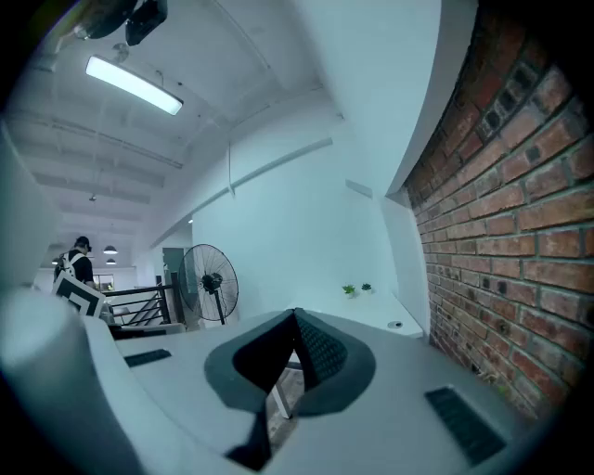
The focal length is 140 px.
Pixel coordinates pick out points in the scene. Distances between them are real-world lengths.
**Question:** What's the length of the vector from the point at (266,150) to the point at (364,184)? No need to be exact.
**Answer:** 3 feet

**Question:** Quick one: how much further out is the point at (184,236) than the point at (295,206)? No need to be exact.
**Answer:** 5 feet

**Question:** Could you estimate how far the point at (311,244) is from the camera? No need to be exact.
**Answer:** 4 feet

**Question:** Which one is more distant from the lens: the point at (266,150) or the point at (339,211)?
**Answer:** The point at (266,150)

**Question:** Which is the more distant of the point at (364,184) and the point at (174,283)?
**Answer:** The point at (174,283)

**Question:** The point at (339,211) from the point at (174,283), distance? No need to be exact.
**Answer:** 10 feet

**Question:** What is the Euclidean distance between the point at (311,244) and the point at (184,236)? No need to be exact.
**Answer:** 10 feet

